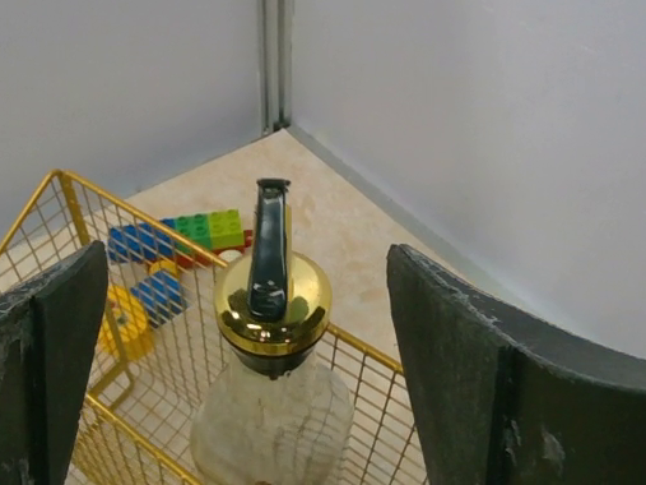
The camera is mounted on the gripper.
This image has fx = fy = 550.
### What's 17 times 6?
17 times 6 is 102.

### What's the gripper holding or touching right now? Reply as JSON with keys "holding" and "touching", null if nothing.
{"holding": null, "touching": null}

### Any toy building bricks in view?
Yes, there are some toy building bricks near the basket.

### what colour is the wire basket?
The wire basket is gold.

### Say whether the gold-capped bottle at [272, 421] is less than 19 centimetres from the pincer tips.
yes

